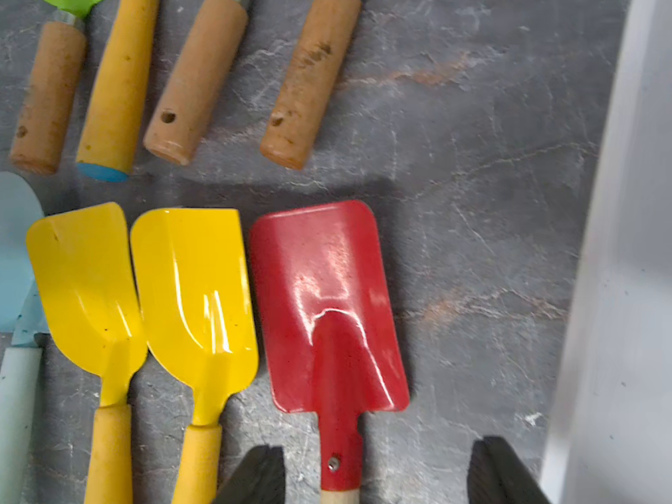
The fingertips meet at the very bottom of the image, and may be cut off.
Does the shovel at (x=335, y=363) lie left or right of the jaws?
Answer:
Confirmed: left.
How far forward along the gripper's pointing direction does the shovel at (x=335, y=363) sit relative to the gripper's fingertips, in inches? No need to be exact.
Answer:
4 in.
